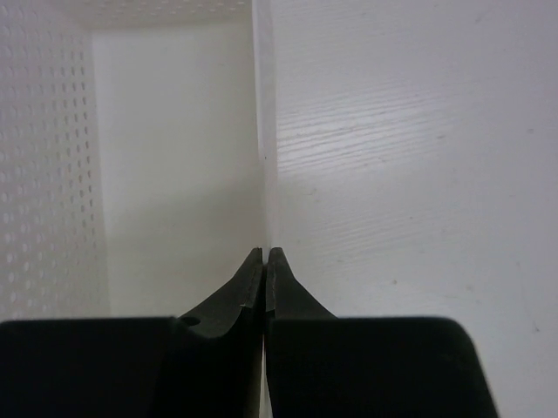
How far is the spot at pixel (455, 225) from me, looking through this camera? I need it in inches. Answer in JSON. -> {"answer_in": 10.7}
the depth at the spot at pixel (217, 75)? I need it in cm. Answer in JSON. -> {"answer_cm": 25.6}
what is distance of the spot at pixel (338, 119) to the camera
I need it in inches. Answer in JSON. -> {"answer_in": 10.3}
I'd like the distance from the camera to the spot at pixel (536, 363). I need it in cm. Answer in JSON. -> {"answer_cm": 28.3}
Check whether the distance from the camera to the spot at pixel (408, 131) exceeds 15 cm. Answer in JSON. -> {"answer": true}
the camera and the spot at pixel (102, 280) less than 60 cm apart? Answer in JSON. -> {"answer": true}
